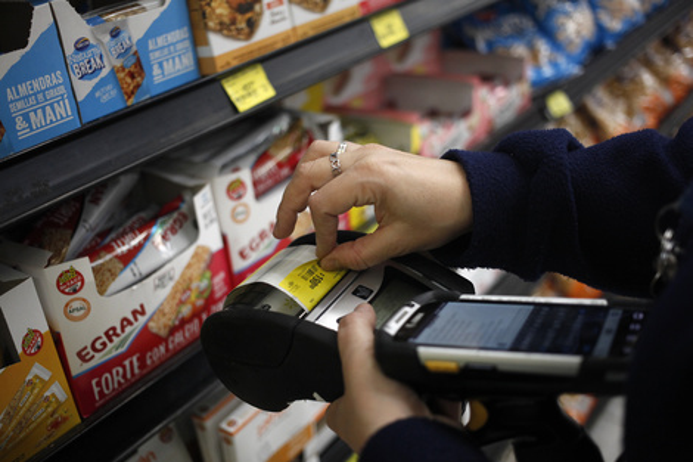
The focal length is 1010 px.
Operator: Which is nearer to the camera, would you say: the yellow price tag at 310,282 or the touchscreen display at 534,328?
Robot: the touchscreen display
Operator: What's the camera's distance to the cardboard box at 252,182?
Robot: 84.1cm
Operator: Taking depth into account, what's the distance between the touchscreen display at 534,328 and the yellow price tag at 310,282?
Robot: 16.5cm
